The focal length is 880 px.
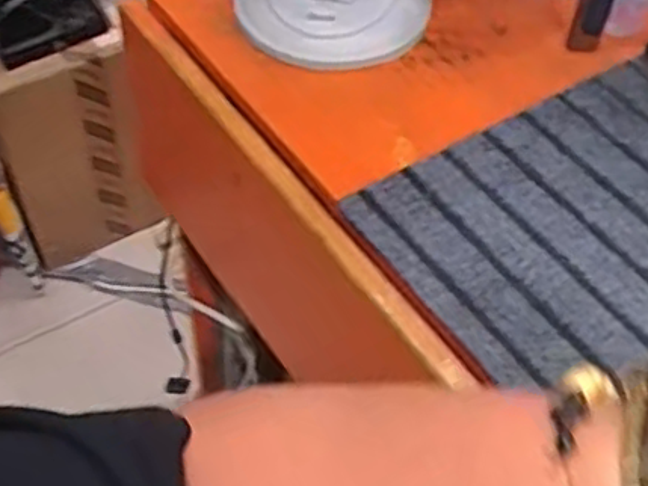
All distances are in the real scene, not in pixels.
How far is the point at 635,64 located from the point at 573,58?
48mm

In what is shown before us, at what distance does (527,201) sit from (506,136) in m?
0.059

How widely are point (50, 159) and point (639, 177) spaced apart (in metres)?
1.062

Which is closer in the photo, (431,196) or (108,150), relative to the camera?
(431,196)

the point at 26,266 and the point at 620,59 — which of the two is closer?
the point at 620,59

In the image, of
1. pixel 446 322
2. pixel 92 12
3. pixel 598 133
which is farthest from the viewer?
pixel 92 12

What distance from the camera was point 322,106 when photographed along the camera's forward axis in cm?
67.9

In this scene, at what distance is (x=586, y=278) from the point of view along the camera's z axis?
0.562m

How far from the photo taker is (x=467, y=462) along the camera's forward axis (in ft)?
0.901

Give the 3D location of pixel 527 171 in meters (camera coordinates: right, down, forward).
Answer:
(0.138, -0.048, 0.617)

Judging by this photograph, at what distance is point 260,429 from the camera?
1.067ft

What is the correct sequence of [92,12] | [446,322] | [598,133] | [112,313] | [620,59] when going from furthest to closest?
[112,313]
[92,12]
[620,59]
[598,133]
[446,322]

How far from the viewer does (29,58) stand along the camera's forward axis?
1.355m

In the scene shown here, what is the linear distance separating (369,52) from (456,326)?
250 mm

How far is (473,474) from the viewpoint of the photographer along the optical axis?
0.274 m

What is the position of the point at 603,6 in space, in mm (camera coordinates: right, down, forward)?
(207, -175, 688)

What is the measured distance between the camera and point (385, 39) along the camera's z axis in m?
0.695

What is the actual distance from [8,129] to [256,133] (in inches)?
32.86

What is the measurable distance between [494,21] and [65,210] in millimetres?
982

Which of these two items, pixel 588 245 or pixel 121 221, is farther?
pixel 121 221

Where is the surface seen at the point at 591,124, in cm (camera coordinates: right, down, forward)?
(19.0, -8.4, 65.3)

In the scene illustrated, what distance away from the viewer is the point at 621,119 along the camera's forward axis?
65.6 centimetres

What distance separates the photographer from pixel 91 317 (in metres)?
1.551
